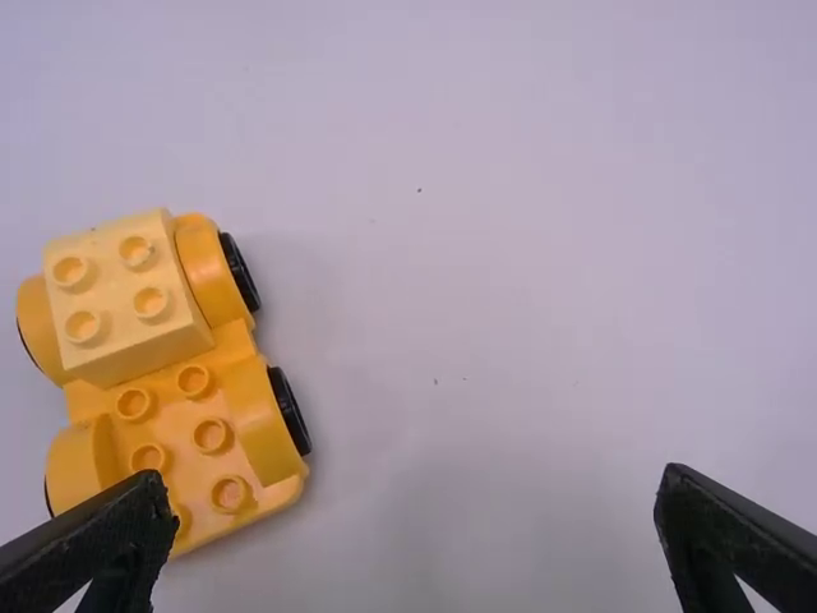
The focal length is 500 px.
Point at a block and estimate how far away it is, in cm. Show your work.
Pixel: (129, 319)
Edge pixels: (96, 229), (145, 373)
Span in pixels = sqrt((145 - 96)^2 + (373 - 229)^2) = 152 px
Actual span: about 4.1 cm
Distance = focal length * actual span / span in pixels = 500 * 4.1 / 152 = 13.5 cm
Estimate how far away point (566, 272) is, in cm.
18.2
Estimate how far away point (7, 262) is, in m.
0.171
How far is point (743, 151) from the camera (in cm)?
21.0
